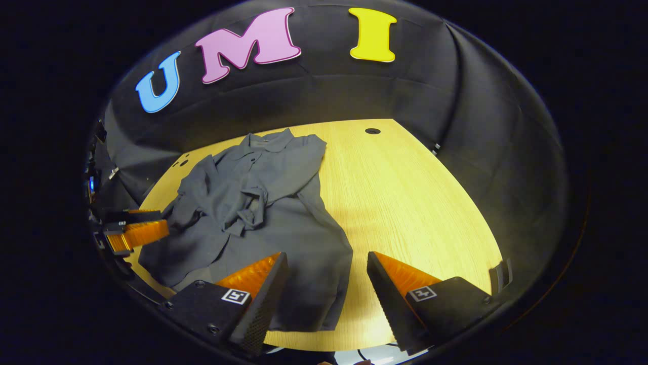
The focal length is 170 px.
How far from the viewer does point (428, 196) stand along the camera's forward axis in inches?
11.38

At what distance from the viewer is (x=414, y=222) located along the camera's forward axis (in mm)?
248

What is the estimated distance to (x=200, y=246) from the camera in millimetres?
234

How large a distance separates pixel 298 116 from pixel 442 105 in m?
0.646

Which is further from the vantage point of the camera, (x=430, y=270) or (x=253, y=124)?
(x=253, y=124)

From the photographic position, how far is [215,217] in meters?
0.263

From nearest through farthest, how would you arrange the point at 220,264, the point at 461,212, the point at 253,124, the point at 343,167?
the point at 220,264
the point at 461,212
the point at 343,167
the point at 253,124

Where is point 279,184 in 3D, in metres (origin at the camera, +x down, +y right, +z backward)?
(-0.006, -0.090, -0.313)

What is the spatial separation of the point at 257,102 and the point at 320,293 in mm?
669

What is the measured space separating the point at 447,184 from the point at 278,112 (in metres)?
0.633

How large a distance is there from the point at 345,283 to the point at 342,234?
8.6cm

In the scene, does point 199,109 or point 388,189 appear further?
point 199,109

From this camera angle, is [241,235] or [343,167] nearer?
[241,235]

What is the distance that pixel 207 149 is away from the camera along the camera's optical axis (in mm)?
606

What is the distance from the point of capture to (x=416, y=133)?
659 millimetres

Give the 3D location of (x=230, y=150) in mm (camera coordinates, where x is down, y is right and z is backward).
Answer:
(-158, -358, -533)

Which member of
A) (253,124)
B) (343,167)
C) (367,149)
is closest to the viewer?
(343,167)

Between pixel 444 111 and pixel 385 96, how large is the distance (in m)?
0.297

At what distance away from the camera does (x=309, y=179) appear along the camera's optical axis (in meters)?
0.342

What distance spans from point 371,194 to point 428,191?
13.0cm

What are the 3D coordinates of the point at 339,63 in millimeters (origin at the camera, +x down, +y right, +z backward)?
(-484, 53, -409)

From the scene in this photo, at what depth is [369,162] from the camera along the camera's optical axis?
1.311 ft

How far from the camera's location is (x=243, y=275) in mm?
90
